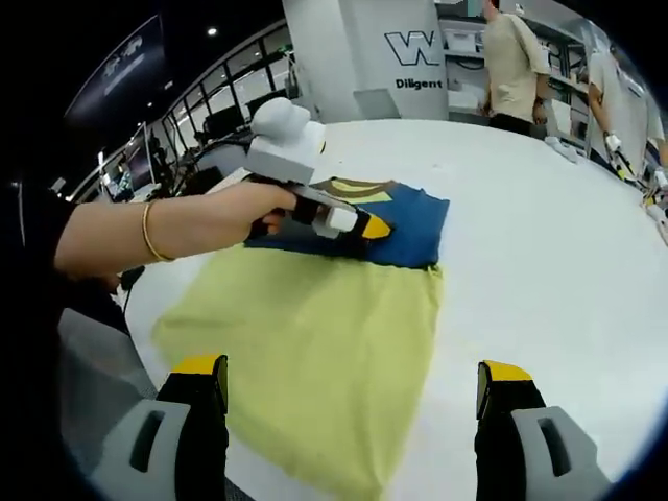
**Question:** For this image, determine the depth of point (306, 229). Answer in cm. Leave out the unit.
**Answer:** 32.1

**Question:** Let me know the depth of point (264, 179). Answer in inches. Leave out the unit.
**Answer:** 7.0

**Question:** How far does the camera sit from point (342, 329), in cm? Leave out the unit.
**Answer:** 20.2

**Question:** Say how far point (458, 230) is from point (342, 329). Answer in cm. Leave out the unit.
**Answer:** 19.9

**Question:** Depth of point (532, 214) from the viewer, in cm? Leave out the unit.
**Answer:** 26.0

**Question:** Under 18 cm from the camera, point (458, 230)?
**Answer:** No.

